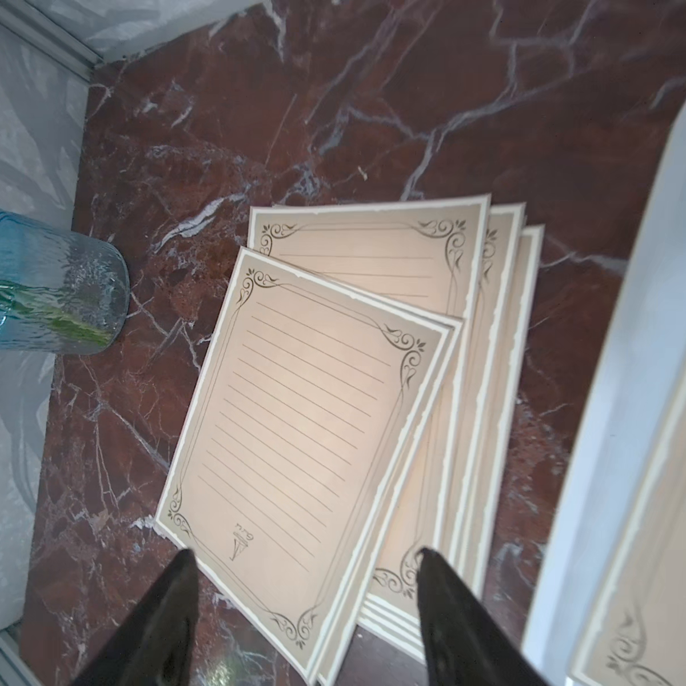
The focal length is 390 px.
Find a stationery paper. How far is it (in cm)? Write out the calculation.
Pixel: (323, 367)
Edge pixels: (234, 602), (350, 289)
Apparent size = sqrt((350 - 234)^2 + (602 - 289)^2) = 334 px
True size: about 25.7 cm
Distance from the camera = focal length * true size / apparent size = 390 * 25.7 / 334 = 30.0 cm
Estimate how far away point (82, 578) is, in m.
0.43
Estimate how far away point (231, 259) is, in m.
0.35
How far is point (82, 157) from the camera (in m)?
0.48
